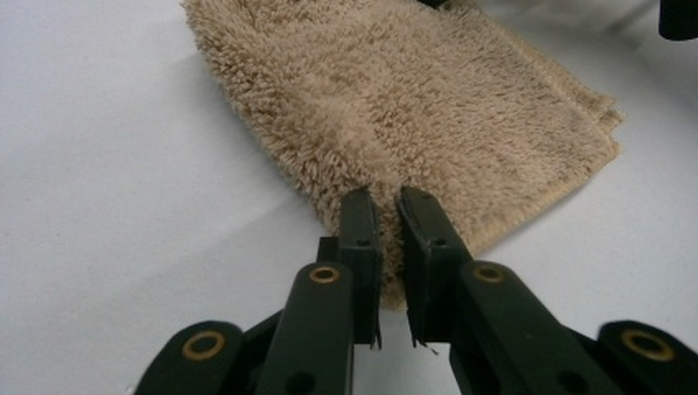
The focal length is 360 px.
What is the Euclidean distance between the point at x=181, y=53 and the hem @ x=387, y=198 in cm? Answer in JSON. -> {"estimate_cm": 9.7}
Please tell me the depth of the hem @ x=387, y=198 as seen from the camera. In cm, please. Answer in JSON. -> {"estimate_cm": 9.4}
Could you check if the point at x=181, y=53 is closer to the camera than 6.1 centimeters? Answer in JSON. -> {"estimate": false}
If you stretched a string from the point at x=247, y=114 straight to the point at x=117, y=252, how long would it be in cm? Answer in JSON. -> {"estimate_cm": 5.2}
